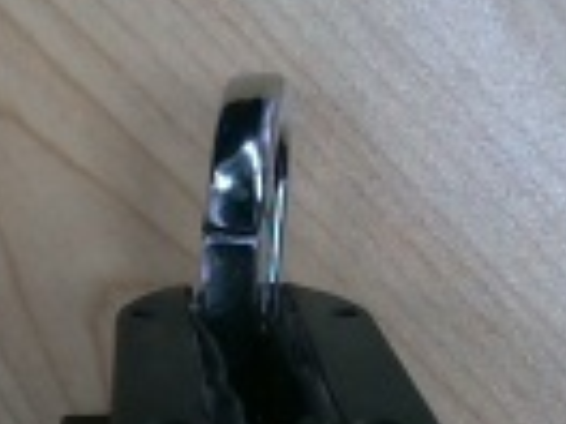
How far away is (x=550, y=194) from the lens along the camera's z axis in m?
0.116

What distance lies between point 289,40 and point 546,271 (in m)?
0.041

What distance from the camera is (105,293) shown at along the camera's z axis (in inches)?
4.40

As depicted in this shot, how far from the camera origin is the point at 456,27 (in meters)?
0.115

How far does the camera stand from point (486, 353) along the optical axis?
115 millimetres

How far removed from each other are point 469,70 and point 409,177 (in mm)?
14

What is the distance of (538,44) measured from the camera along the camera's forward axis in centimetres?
11.6

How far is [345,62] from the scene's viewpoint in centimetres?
11.4

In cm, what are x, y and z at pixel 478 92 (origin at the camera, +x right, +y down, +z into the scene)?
(2.2, -1.4, 11.5)

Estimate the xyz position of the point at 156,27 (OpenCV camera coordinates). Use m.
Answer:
(-0.015, -0.022, 0.112)

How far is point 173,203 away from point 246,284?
0.026m

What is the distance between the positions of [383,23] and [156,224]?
3.6 centimetres

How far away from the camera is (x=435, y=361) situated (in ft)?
0.376

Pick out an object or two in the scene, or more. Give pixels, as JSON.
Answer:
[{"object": "small shiny metal ring", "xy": [246, 194]}]

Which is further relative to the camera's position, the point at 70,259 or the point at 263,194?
the point at 70,259

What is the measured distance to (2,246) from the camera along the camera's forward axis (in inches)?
4.37
